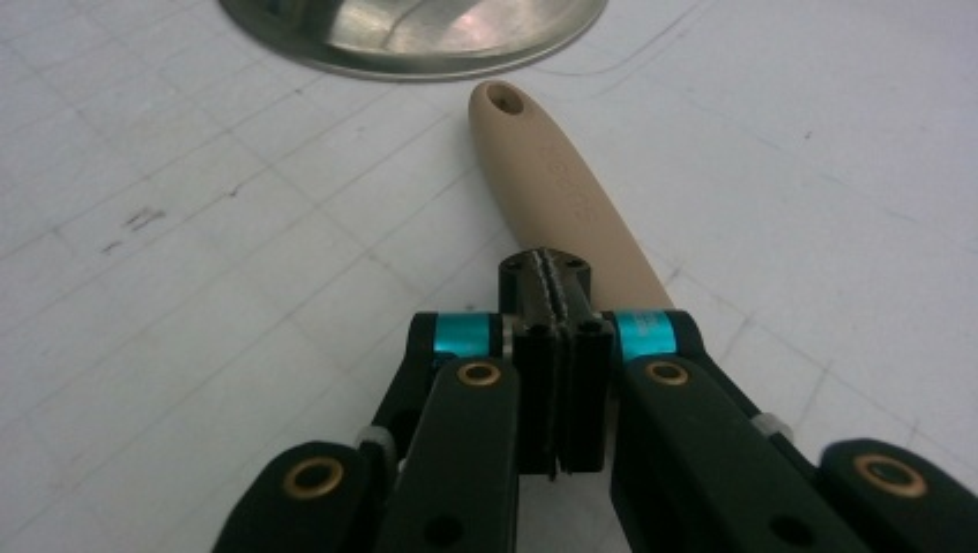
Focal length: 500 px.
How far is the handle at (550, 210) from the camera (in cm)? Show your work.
True size ≈ 2.0 cm
Endpoints: (516, 233), (595, 182)
Apparent size = sqrt((595 - 516)^2 + (233 - 182)^2) = 94 px
Depth = focal length * true size / apparent size = 500 * 2.0 / 94 = 10.6 cm
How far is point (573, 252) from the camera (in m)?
0.097
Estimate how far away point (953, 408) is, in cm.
10.8
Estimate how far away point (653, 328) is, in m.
0.075
